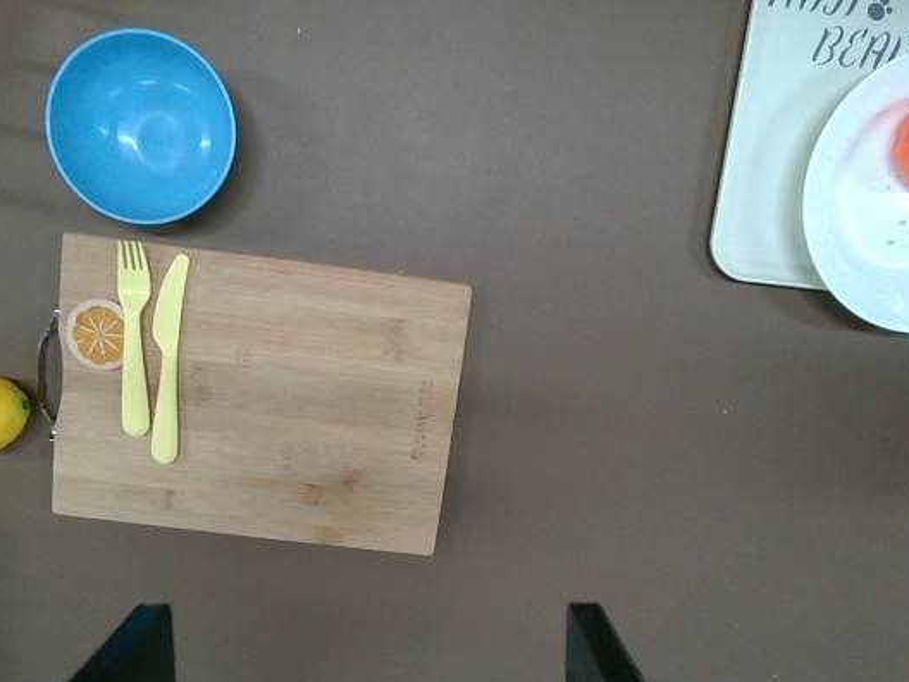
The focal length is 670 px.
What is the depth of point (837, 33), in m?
0.533
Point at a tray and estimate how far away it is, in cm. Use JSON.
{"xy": [839, 9], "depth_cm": 53.0}
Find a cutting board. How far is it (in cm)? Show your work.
Position in the image: (322, 371)
Edges: (63, 373), (453, 419)
Apparent size = sqrt((453 - 63)^2 + (419 - 373)^2) = 393 px
True size ≈ 32.2 cm
Depth = focal length * true size / apparent size = 670 * 32.2 / 393 = 54.9 cm
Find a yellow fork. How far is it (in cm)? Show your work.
Position in the image: (135, 279)
Edges: (134, 241), (134, 434)
Apparent size = 434 - 241 = 193 px
True size ≈ 15.7 cm
Depth = focal length * true size / apparent size = 670 * 15.7 / 193 = 54.5 cm
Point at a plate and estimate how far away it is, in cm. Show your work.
Position in the image: (880, 233)
Edges: (880, 69), (880, 326)
Apparent size = 326 - 69 = 257 px
True size ≈ 20.9 cm
Depth = focal length * true size / apparent size = 670 * 20.9 / 257 = 54.5 cm
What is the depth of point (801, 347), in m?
0.575
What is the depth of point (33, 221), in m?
0.533
